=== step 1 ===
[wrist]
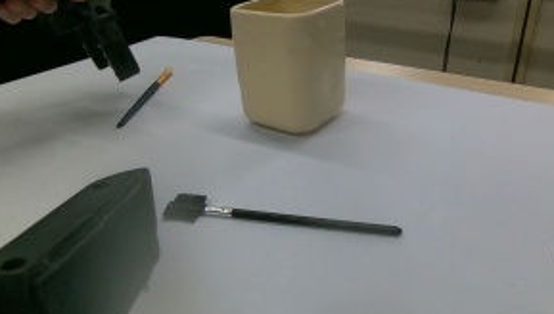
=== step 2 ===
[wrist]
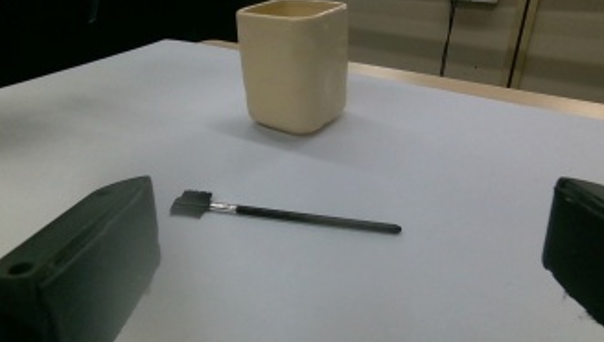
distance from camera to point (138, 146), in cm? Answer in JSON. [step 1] {"value_cm": 39.6}
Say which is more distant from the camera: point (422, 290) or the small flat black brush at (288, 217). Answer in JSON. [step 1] {"value": "small flat black brush at (288, 217)"}
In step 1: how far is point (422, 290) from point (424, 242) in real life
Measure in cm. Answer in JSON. {"value_cm": 3.9}
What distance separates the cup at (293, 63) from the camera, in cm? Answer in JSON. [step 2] {"value_cm": 33.9}
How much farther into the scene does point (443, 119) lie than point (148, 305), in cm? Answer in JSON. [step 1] {"value_cm": 15.9}
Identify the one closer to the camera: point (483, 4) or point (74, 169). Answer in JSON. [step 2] {"value": "point (74, 169)"}
